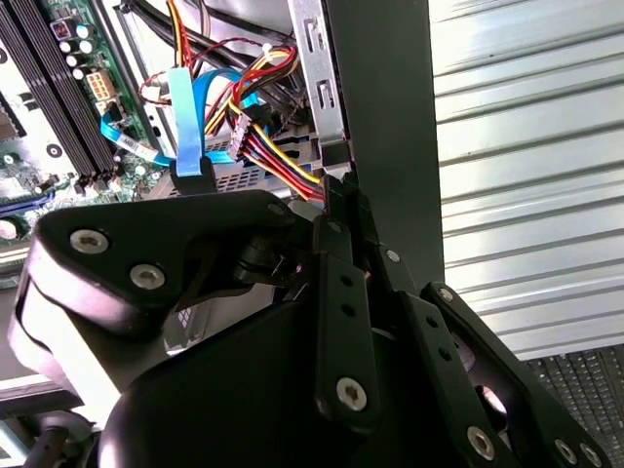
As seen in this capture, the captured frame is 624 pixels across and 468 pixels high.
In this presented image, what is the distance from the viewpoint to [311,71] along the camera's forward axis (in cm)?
15.0

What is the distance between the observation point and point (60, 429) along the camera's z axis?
0.531 meters

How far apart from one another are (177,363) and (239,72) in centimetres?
20.3

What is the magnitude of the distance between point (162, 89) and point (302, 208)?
21.5 centimetres

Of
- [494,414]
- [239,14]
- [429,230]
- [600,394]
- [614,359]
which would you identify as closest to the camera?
[494,414]

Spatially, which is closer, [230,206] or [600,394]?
[230,206]

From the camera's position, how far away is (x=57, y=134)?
0.305 meters

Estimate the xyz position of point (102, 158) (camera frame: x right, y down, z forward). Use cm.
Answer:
(-17.2, -6.1, 31.7)

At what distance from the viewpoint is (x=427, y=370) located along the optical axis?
3.11 inches

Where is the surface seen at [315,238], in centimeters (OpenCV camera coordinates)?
(0.1, 0.2, 11.4)

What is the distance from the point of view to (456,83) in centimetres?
31.7

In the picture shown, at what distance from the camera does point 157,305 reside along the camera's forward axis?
0.067m

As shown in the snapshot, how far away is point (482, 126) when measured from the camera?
13.27 inches

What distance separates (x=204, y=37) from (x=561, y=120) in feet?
0.994

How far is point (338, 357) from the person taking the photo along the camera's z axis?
0.070 meters

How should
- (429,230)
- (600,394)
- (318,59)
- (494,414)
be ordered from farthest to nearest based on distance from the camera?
(600,394) → (429,230) → (318,59) → (494,414)

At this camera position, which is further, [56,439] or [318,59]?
[56,439]

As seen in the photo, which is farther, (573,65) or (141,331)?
(573,65)

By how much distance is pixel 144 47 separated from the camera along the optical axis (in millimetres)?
289

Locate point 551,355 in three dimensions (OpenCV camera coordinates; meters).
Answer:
(0.313, 0.160, 0.496)

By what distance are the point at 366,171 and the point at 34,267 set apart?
128 millimetres

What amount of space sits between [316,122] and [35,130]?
0.273 m

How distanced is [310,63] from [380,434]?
130 millimetres
